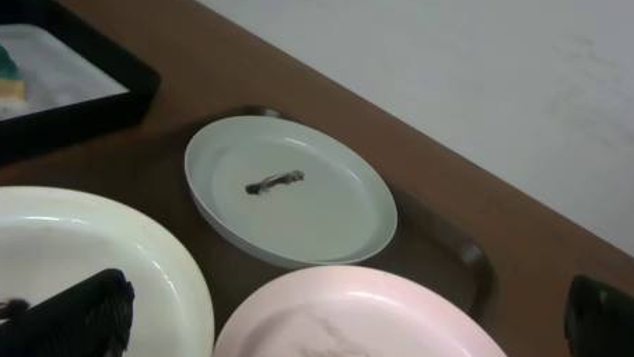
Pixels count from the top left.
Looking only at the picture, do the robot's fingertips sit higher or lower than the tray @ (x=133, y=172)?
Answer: The robot's fingertips are lower in the picture.
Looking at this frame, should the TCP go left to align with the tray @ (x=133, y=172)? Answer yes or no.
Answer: yes
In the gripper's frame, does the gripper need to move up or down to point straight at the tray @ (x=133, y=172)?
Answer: It's down in the gripper's frame.
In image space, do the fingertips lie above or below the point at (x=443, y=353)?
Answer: The fingertips appear above the point at (x=443, y=353) in the frame.
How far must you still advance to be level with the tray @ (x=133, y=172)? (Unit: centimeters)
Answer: Something like 23.0cm.
